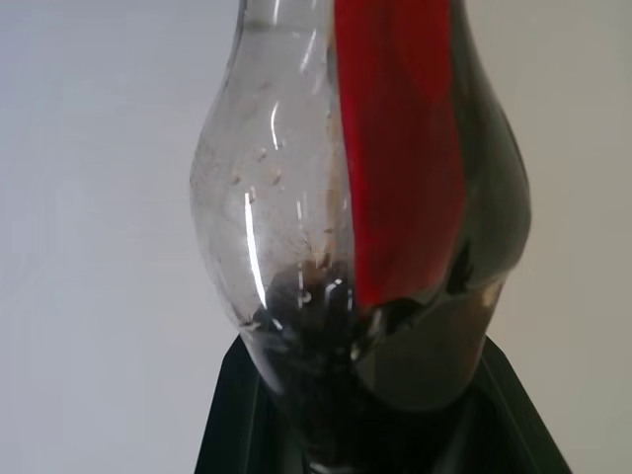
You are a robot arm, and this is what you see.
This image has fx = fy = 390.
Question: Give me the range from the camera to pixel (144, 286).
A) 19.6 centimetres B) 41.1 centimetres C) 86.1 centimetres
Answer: B

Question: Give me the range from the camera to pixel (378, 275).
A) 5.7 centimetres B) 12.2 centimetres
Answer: B

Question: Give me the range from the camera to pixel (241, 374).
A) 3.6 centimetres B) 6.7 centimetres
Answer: B

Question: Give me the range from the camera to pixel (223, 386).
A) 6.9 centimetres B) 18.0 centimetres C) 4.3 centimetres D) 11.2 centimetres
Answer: A

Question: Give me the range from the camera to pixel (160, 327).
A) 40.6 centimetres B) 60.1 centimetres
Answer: A

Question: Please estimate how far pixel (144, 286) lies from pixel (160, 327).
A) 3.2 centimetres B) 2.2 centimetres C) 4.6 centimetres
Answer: C

